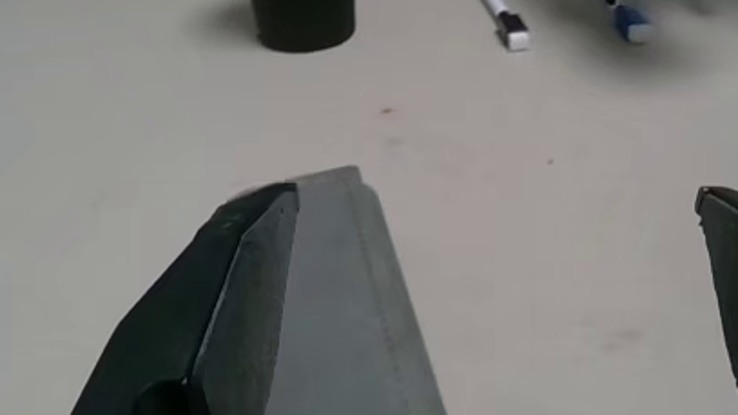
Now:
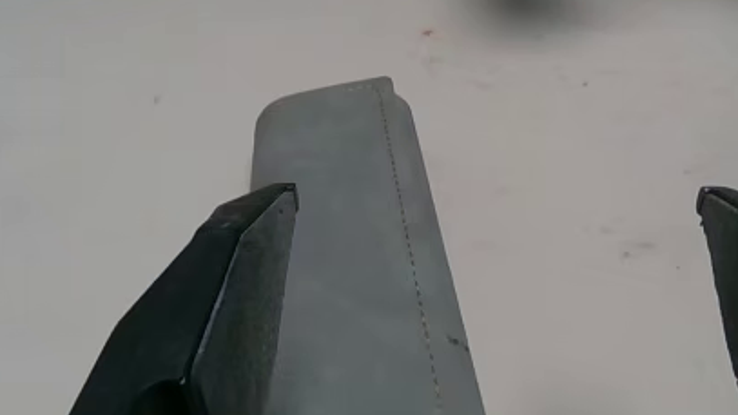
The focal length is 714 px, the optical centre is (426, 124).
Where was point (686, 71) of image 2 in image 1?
[650, 144]
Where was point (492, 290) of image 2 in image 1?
[479, 392]
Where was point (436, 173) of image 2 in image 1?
[408, 262]
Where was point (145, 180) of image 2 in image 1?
[97, 283]
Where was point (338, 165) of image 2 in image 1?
[310, 265]
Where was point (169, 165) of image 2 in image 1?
[122, 265]
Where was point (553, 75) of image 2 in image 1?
[519, 152]
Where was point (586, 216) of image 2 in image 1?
[568, 304]
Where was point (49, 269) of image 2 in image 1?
out of view
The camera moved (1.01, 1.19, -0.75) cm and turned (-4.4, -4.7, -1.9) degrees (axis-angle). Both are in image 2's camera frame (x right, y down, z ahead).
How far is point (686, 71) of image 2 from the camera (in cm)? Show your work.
Same point in image 1: (650, 144)
Lens distortion: small
Corrected for the turn = (650, 144) rotated by (4.4, 4.7, 1.9) degrees = (716, 98)
Disparity in x = 716 - 686 = 30 px
Pixels from centre = 716 - 426 = 290 px
Depth = (focal length × move right - pixels from centre × move ahead) / disparity = (714 × 1.01 - 290 × (-0.75)) / 30 = (721.14 - (-217.5)) / 30 = 938.64 / 30 = 31.3 cm
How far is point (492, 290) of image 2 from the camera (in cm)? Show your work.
Same point in image 1: (479, 392)
Lens distortion: small
Corrected for the turn = (479, 392) rotated by (4.4, 4.7, 1.9) degrees = (528, 336)
Disparity in y = 336 - 290 = 46 px
Pixels from centre = 336 - 124 = 212 px
Depth = (focal length × move down - pixels from centre × move ahead) / disparity = (714 × 1.19 - 212 × (-0.75)) / 46 = (849.66 - (-159)) / 46 = 1008.66 / 46 = 21.9 cm
